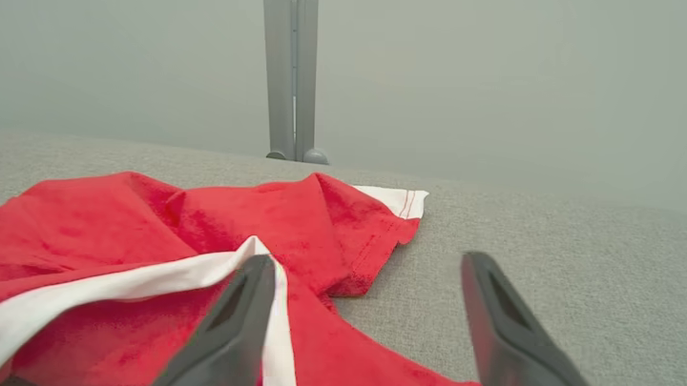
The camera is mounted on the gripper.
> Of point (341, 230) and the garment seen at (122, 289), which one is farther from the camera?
point (341, 230)
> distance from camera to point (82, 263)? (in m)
0.233 meters
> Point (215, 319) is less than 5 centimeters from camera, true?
no
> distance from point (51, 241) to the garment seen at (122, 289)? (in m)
0.069 meters
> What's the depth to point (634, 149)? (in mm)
681 millimeters
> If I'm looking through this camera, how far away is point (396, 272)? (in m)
0.296 meters
